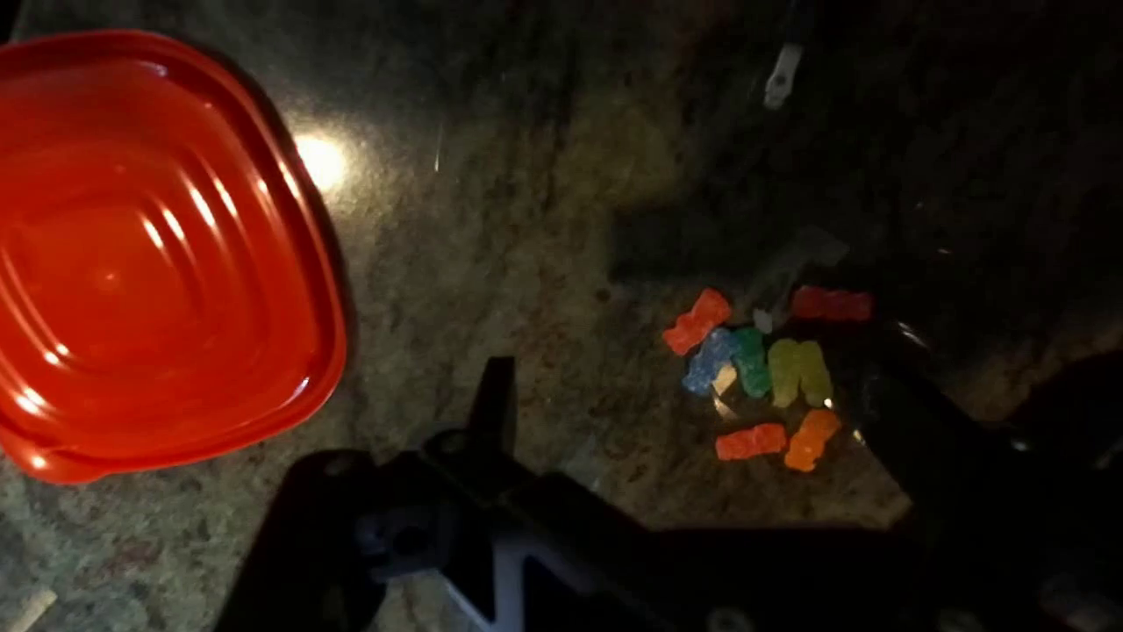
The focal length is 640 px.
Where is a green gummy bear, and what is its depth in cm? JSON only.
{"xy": [750, 365], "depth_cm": 25.8}
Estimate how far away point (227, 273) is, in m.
0.239
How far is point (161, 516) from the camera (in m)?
0.284
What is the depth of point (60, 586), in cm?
29.6
